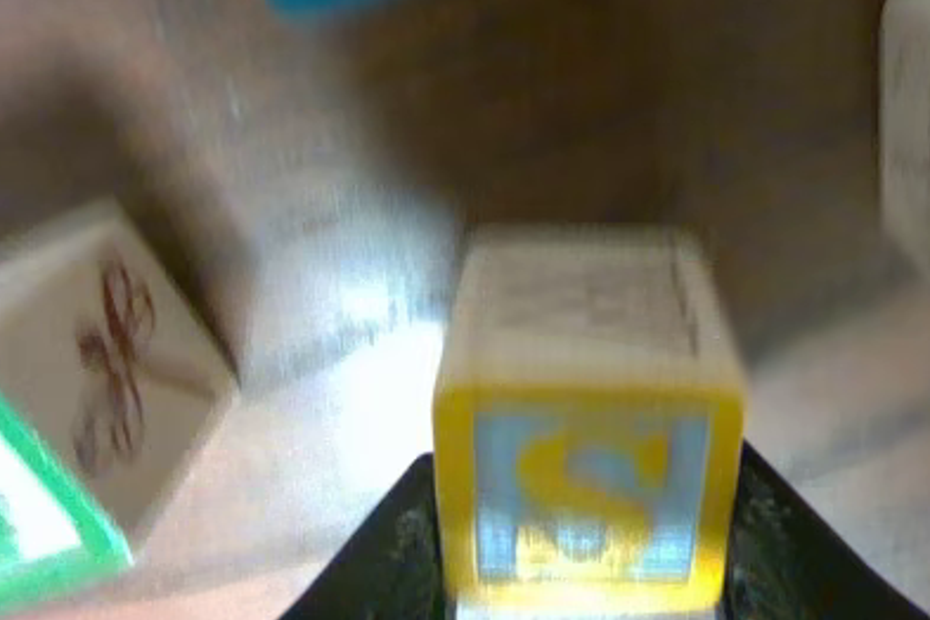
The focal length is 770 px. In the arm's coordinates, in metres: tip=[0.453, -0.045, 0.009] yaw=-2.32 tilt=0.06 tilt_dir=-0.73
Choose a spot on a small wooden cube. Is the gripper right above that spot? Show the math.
Small wooden cube: pixel (585, 408)
Going straight down, the gripper lands at: (558, 510)
Error right in the image ≈ 0.003 m
Error up in the image ≈ 0.023 m
Image right, in the arm's axes = (cos(yaw), sin(yaw)) = (cos(-2.32), sin(-2.32)) = (-0.681, -0.732)
Image up, in the arm's axes = (-sin(yaw), cos(yaw)) = (0.732, -0.681)
Move = error right × image right + error up × image up = 0.003 × (-0.681, -0.732) + 0.023 × (0.732, -0.681) = (0.015, -0.018) m
Goal = tip + move = (0.453, -0.045) + (0.015, -0.018) = (0.468, -0.063) m
Length of the move = √(0.015² + (-0.018)²) = 0.023 m
Lined up (within 0.02 m)? 0.023 ≥ 0.02, so no
